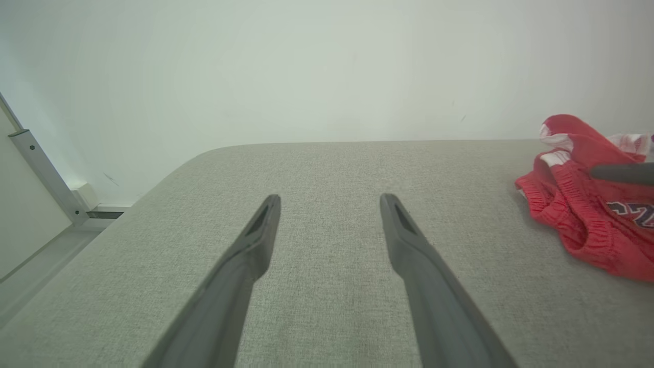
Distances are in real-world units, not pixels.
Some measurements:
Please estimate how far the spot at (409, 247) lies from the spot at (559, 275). 8.7 in
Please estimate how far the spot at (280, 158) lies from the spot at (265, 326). 11.2 in
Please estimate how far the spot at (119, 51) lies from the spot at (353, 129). 24.1 in
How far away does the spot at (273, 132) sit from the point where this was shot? 26.1 in
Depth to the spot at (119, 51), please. 23.3 in
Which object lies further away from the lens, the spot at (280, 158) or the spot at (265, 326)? The spot at (280, 158)
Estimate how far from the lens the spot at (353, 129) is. 25.3 in
